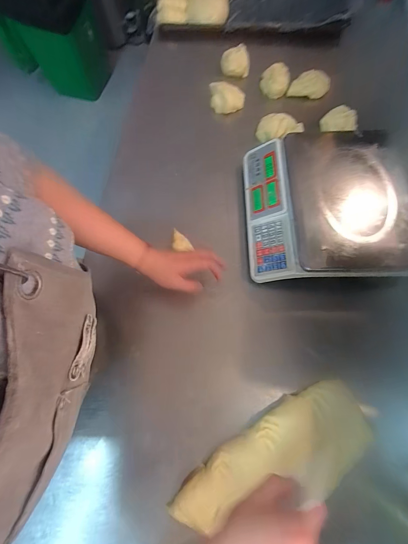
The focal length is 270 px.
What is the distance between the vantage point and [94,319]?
33.0cm

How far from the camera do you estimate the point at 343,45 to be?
912 mm

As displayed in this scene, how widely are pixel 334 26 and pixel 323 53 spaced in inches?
4.59

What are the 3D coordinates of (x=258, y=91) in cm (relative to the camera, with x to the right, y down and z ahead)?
(17.9, -58.9, 85.6)

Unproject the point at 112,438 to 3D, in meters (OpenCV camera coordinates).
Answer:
(-0.172, 0.312, 0.537)

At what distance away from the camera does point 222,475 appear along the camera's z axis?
19.43 inches

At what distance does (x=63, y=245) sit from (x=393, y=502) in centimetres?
78.2

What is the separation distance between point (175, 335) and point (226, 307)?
0.13 metres

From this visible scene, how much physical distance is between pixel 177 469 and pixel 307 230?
51.7 centimetres

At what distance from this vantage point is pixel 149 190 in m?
0.80

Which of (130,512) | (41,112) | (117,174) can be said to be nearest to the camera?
(130,512)

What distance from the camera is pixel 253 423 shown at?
539 mm

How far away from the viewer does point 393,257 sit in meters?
0.51

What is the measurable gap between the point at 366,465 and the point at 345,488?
0.242 feet

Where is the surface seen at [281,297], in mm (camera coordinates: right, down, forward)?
(184, 57, 647)

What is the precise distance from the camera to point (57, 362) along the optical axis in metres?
0.26

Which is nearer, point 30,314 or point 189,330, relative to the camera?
point 30,314

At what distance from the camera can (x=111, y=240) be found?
448mm

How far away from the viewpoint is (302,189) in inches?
22.88

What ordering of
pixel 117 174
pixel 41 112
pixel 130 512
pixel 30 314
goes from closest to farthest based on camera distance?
1. pixel 30 314
2. pixel 130 512
3. pixel 117 174
4. pixel 41 112

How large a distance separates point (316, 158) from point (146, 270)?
0.45 m

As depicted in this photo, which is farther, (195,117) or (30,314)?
(195,117)

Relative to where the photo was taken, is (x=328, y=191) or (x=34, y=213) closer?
(x=34, y=213)
